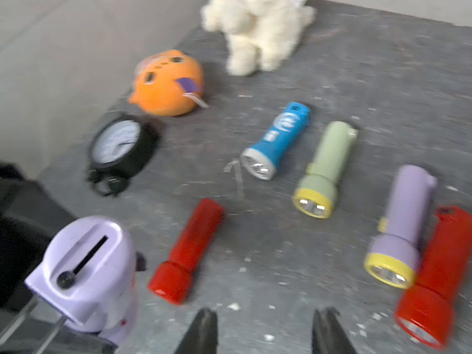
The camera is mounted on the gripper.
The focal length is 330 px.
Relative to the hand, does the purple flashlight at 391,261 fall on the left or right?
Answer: right
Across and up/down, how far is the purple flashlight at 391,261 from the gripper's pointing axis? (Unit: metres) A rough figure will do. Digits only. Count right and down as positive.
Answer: 0.12, 0.15
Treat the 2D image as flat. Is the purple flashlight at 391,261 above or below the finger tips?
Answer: above
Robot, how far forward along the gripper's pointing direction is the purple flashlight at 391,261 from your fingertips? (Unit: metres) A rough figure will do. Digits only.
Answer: 0.17
